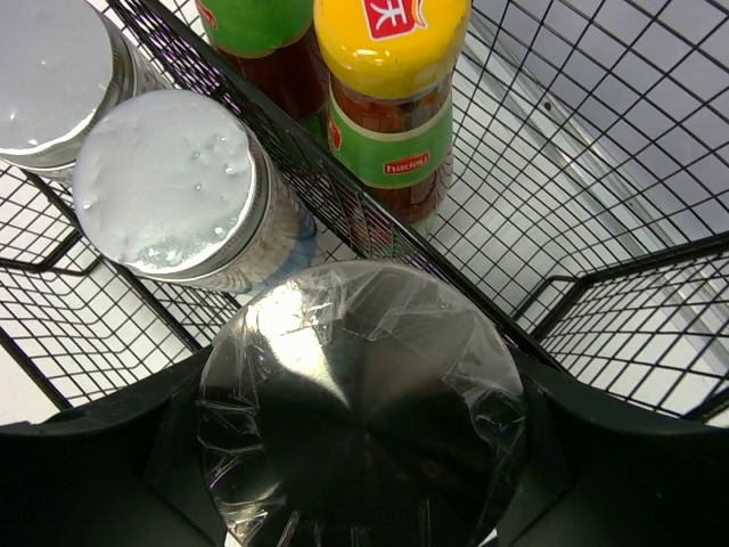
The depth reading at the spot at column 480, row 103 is 0.33 m.
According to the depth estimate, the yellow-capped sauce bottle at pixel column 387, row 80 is 0.09 m from the camera.
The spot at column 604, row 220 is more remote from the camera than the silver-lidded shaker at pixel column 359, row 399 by 0.23 m.
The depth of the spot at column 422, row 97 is 0.10 m.
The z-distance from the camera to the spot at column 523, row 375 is 0.10 m.
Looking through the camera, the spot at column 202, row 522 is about 0.10 m away.
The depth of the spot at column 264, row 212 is 0.14 m.
